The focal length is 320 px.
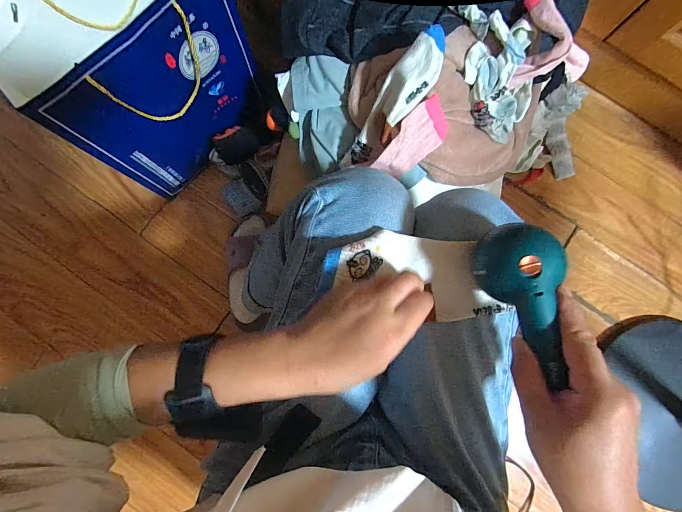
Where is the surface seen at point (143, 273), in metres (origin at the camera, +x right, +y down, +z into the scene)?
(-0.437, 0.039, 0.713)

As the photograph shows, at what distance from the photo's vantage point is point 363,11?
0.481m

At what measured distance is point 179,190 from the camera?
2.338 feet

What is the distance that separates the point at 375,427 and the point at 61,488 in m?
0.279

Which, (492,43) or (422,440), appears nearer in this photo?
(422,440)

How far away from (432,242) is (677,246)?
82.3cm

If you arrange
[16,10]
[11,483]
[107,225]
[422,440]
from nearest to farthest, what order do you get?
[11,483]
[422,440]
[16,10]
[107,225]

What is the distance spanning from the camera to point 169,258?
72.0cm

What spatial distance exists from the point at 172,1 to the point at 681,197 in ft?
3.675

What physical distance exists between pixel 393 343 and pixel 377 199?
0.154 meters

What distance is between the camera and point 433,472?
0.324 m

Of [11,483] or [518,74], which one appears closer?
[11,483]

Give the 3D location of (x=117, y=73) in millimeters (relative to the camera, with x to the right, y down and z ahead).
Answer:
(-302, -246, 434)

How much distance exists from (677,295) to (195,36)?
110.4 cm

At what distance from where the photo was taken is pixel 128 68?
1.444 feet

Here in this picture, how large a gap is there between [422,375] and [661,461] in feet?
2.485

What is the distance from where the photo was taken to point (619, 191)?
772 millimetres

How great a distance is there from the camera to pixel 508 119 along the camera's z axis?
499 millimetres

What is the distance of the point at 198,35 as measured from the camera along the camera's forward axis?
1.596 feet

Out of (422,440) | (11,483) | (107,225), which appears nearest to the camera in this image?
(11,483)

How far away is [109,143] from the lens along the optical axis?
0.505m

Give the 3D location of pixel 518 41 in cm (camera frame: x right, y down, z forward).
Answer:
(25.7, -31.1, 46.7)

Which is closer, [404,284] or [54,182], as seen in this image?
[404,284]
